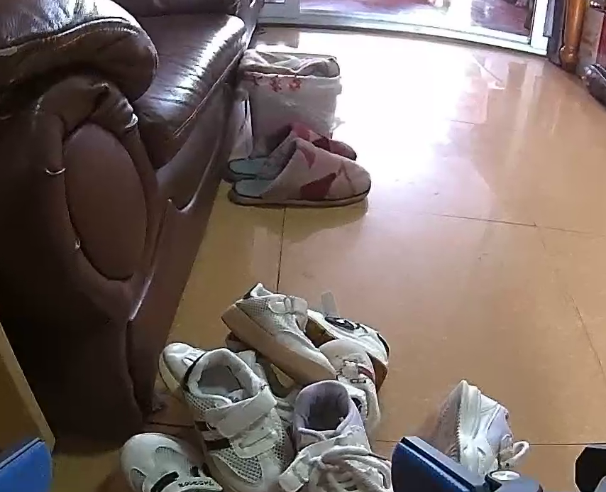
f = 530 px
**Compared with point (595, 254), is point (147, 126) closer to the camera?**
yes

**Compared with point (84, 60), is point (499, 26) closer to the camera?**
no

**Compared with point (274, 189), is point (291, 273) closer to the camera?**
yes

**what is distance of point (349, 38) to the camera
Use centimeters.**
roughly 198.8 centimeters

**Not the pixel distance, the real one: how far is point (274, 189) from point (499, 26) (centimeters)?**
roughly 200.1 centimeters

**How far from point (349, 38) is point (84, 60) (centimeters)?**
roughly 181.1 centimeters

